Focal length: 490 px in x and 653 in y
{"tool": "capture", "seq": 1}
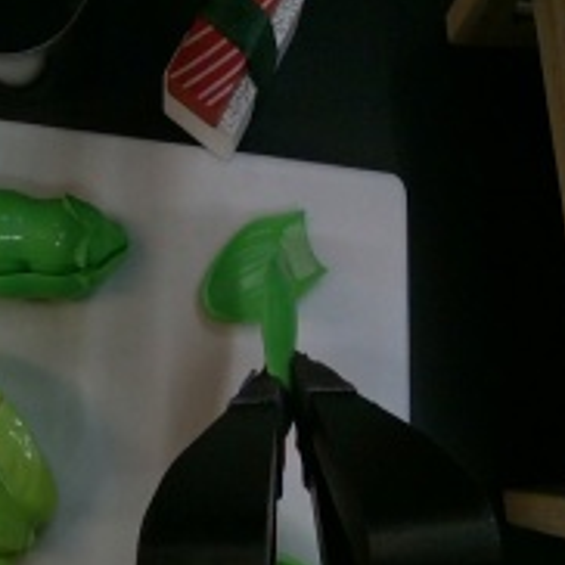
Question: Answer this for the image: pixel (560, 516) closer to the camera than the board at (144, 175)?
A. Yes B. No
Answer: A.

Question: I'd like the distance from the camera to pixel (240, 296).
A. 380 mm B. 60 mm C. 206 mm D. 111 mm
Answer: C.

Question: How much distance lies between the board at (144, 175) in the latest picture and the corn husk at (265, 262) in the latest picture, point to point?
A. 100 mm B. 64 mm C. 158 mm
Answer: B.

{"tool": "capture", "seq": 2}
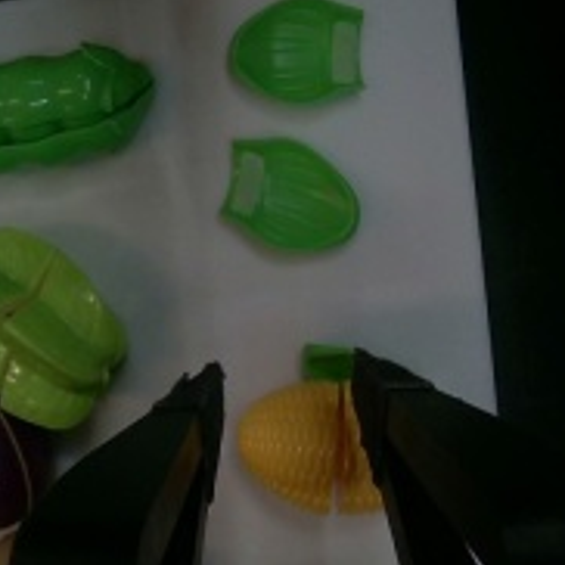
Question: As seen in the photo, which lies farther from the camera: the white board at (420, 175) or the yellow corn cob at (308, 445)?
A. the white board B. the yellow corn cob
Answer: A.

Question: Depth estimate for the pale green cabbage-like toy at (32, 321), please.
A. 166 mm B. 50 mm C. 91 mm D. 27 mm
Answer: A.

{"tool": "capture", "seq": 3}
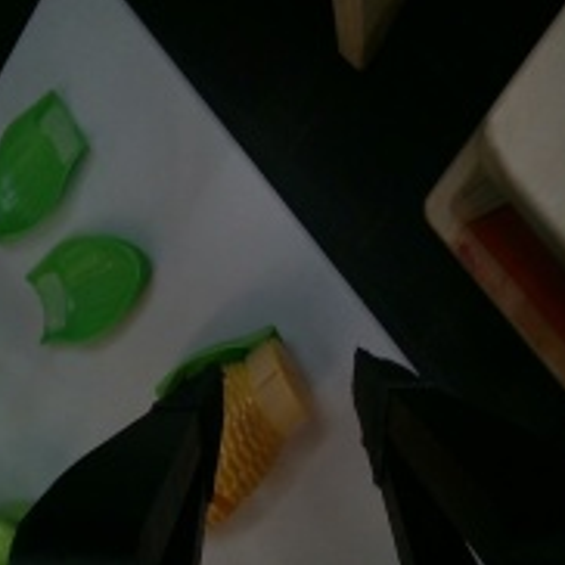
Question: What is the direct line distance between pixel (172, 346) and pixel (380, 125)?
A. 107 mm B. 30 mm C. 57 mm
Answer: A.

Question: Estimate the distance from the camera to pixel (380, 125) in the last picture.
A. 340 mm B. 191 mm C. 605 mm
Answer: B.

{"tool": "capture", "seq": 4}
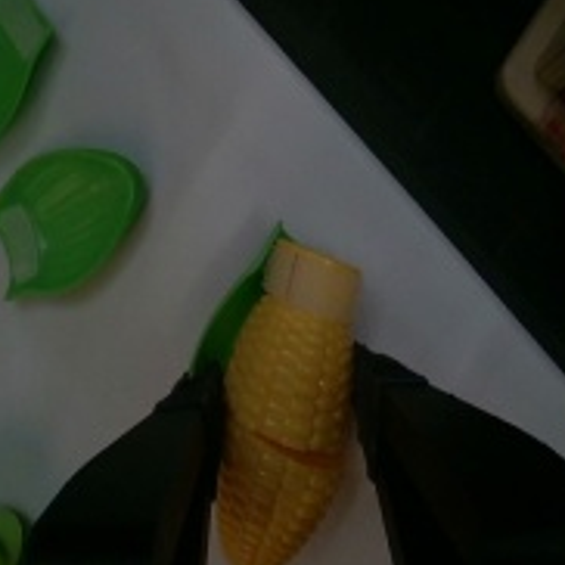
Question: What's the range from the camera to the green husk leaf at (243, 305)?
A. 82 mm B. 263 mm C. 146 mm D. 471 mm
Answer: C.

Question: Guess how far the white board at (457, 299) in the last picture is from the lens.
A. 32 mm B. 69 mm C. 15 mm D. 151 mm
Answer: D.

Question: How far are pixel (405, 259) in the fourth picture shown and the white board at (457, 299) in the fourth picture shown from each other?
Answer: 18 mm.

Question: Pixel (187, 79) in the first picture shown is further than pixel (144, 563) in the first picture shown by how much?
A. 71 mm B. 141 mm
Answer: B.

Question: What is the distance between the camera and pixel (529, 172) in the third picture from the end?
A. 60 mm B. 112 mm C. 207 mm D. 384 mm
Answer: C.

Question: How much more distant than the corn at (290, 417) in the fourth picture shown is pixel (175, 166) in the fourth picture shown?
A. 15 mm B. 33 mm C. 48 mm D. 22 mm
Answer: B.

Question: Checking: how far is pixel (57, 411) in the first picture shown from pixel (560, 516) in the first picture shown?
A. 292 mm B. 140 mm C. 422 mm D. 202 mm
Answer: D.

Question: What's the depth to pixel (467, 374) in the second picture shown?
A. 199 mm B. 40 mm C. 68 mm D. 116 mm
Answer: A.

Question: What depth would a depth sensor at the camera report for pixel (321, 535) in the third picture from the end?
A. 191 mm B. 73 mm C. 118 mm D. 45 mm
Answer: A.

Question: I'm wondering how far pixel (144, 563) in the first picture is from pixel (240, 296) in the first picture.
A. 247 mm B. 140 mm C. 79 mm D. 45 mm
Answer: B.

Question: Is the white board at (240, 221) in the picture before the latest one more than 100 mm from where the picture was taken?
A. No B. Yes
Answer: B.

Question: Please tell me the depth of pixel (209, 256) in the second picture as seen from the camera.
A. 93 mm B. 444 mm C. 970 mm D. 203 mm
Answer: D.

